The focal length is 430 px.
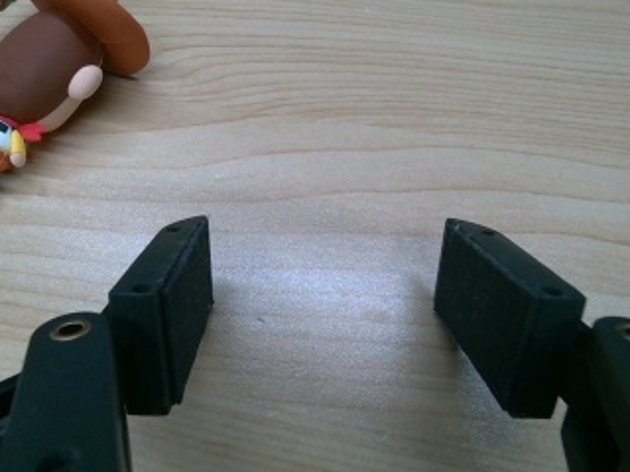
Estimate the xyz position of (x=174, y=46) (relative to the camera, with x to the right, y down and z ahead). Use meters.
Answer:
(-0.051, -0.069, 0.153)

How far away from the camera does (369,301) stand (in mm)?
110

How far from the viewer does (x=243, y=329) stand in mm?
104

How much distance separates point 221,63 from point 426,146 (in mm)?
76

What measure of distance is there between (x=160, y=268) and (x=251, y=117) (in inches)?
3.15

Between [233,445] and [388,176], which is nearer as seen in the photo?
[233,445]

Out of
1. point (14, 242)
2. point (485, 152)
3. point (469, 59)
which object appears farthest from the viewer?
point (469, 59)

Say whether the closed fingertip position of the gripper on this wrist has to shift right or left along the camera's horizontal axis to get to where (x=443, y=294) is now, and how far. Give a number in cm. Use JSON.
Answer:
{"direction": "right", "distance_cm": 2.7}

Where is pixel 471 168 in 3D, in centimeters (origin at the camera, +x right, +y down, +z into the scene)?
(4.7, -2.1, 13.3)

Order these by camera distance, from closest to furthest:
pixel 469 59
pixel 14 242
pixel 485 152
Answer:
pixel 14 242
pixel 485 152
pixel 469 59

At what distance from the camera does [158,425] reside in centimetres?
9.3

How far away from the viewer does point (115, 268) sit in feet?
0.359

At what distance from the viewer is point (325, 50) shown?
0.156 meters

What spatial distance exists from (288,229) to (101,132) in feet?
0.225

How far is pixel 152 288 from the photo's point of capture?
65 mm

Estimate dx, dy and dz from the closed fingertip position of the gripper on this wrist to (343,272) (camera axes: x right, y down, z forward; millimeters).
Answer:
(5, 3, 1)

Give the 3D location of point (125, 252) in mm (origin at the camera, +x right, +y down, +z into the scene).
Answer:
(-51, 4, 112)

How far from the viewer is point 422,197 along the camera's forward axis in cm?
12.7

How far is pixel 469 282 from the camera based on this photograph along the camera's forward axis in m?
0.084

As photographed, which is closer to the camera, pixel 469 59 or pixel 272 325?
pixel 272 325

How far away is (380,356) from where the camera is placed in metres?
0.103

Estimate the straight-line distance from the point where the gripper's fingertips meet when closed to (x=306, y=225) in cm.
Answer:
1.3

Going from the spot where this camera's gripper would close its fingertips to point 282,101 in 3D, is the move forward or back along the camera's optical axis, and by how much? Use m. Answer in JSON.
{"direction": "forward", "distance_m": 0.029}

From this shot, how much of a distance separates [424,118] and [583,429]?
102mm

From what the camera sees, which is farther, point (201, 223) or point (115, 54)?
point (115, 54)

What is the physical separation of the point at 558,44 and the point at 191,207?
14.8cm
